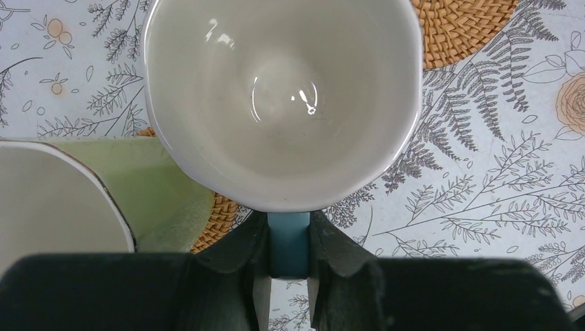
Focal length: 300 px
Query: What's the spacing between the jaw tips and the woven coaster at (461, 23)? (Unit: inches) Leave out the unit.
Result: 6.1
